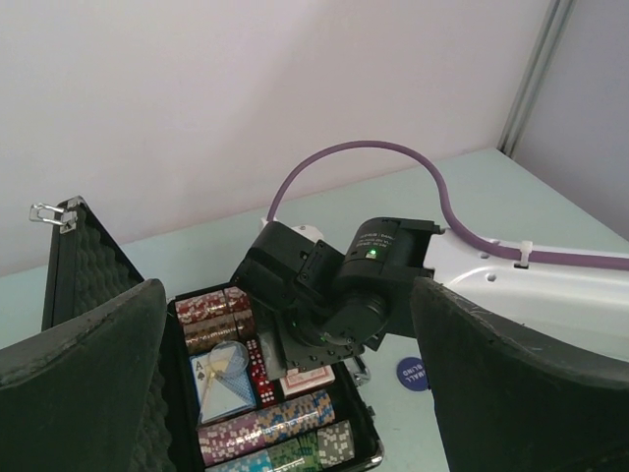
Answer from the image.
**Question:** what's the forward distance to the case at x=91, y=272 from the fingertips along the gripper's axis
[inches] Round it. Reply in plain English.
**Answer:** The axial distance from the jaws to the case at x=91, y=272 is 7 inches.

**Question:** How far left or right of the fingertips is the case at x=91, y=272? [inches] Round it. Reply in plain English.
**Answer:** The horizontal offset in the image from the tool tip to the case at x=91, y=272 is 8 inches left.

